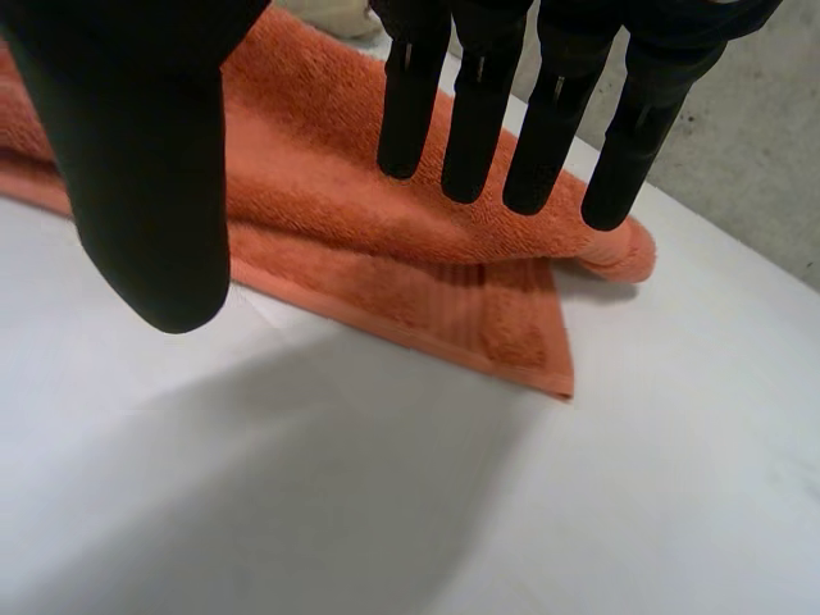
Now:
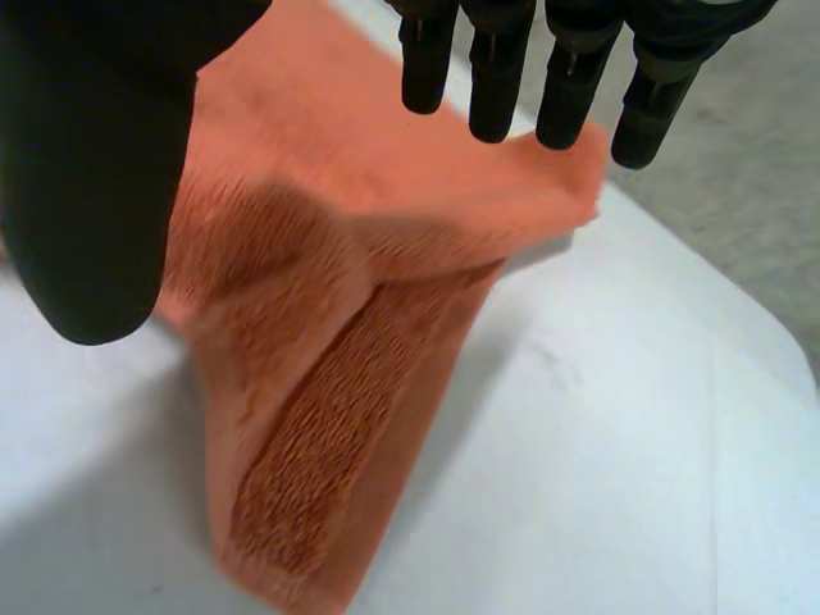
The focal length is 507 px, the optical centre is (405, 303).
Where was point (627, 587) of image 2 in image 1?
out of view
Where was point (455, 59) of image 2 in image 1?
hidden
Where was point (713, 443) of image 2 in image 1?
out of view
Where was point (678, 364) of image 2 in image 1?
out of view
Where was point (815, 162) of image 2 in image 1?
out of view
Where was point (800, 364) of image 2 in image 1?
out of view
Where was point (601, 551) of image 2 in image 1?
out of view
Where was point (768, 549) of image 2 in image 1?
out of view
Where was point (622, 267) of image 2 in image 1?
out of view
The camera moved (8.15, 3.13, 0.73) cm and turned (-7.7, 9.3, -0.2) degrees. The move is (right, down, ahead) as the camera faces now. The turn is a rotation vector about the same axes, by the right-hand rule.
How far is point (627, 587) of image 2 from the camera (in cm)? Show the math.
Match in image 1: out of view, so can't triangulate
Estimated depth ≈ 18.5 cm
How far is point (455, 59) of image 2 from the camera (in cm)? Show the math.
Match in image 1: hidden, so can't triangulate
Estimated depth ≈ 59.0 cm
